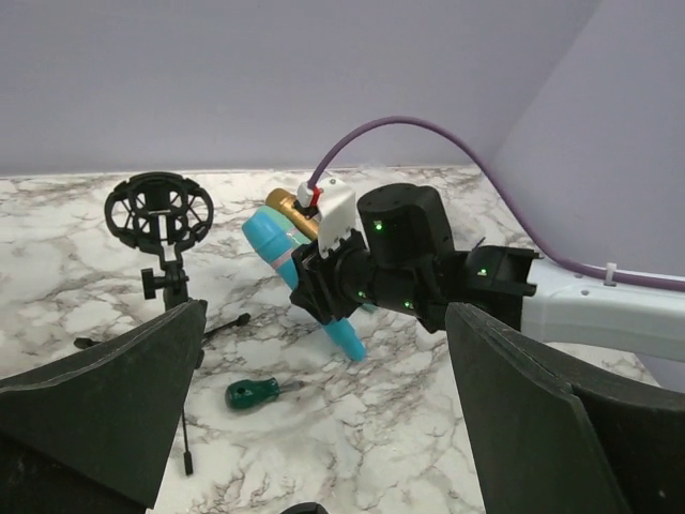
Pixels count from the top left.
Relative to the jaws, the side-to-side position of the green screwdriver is 10.4 centimeters to the left.
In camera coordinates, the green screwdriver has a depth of 46.6 centimeters.
